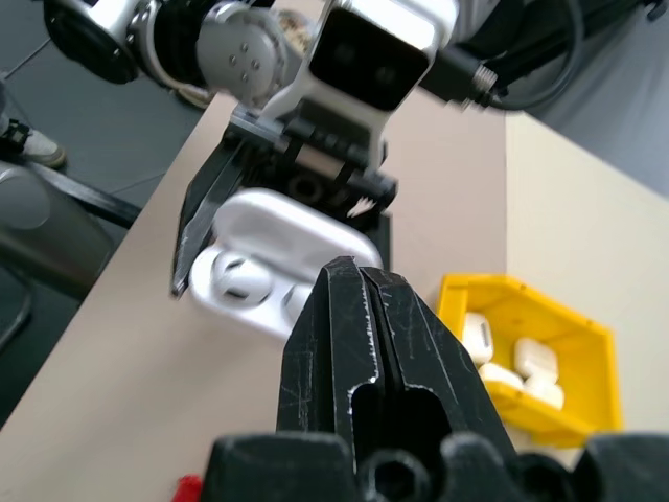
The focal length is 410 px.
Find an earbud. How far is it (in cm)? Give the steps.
Pixel: (240, 279)
Opposite edges: (213, 269), (271, 289)
Size in pixels = √((271 − 213)² + (289 − 269)²) = 61 px
Actual size ≈ 1.8 cm
Depth = focal length × actual size / size in pixels = 410 × 1.8 / 61 = 12.1 cm
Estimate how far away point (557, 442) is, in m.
0.36
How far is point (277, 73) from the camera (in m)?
0.25
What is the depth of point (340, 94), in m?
0.16
